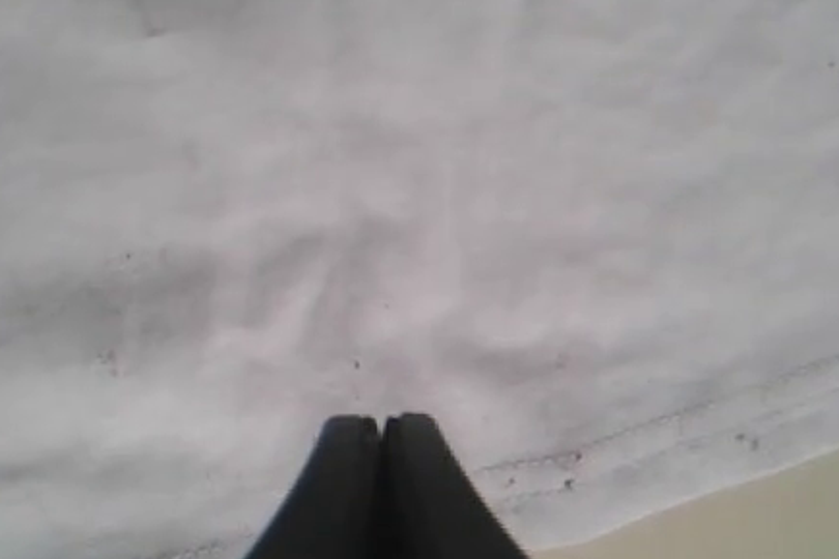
### how far to the hem at pixel [687, 453] from the fingertips
Round it. Tell me briefly.
About 11 centimeters.

